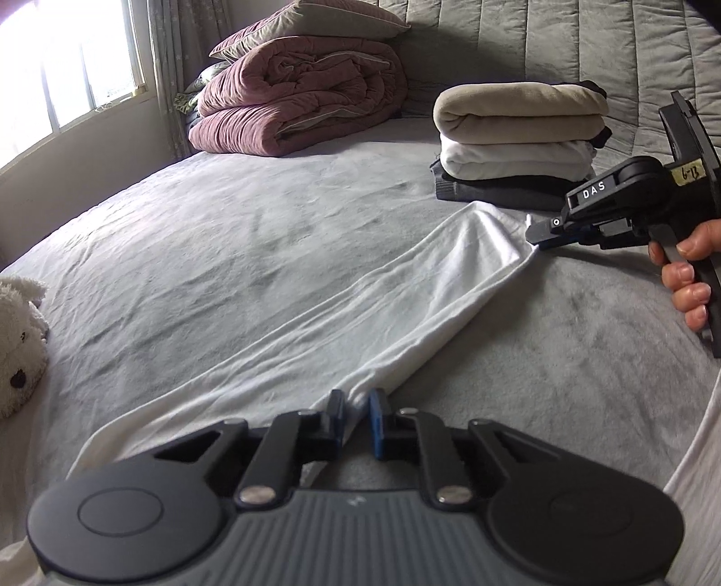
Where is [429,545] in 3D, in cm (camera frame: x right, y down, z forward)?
(1.3, 3.9, 4.7)

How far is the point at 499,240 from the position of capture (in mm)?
273

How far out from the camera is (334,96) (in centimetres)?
74.5

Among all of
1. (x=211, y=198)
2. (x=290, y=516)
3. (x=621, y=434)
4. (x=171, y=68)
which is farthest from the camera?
(x=171, y=68)

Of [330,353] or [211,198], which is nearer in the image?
[330,353]

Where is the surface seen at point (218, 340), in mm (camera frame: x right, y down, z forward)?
(-101, 17, 234)

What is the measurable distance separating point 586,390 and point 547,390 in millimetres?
25

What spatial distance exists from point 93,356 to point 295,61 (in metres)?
0.811

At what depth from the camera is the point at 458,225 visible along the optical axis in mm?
312

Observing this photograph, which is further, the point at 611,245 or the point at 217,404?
the point at 611,245

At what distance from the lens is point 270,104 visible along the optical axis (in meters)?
0.686

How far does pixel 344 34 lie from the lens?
2.237 feet

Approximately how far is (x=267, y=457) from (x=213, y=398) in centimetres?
13.1

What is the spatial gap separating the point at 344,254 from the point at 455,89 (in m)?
0.220

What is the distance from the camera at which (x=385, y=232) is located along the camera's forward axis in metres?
0.321

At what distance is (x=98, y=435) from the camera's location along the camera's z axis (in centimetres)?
15.3

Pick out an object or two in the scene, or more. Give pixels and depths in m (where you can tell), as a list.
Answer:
- long white garment [406, 307]: 0.230 m
- pink quilt [298, 104]: 0.694 m
- white plush dog [18, 352]
- grey bed [225, 217]: 0.437 m

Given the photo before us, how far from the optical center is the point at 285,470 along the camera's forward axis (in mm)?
69
